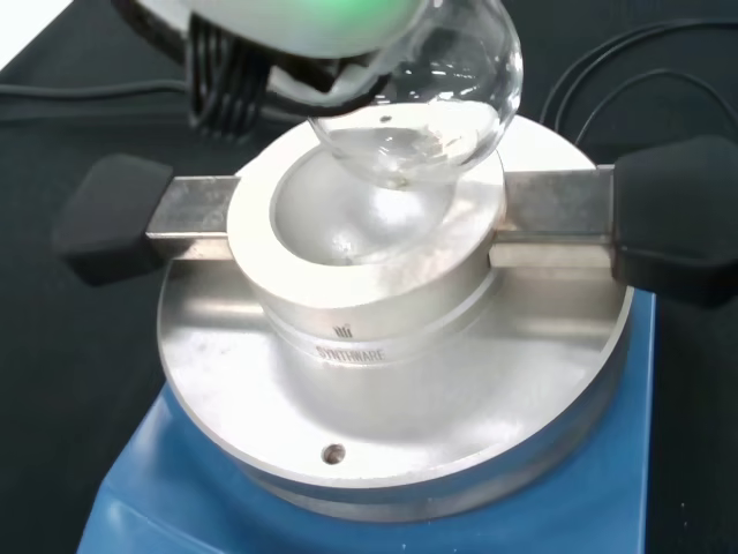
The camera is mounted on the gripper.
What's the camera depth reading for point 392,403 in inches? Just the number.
7.2

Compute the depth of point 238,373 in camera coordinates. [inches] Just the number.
7.8

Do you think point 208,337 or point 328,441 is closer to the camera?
point 328,441

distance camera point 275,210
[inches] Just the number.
7.9

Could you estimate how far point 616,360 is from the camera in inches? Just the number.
7.4

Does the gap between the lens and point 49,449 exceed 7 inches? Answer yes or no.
Yes

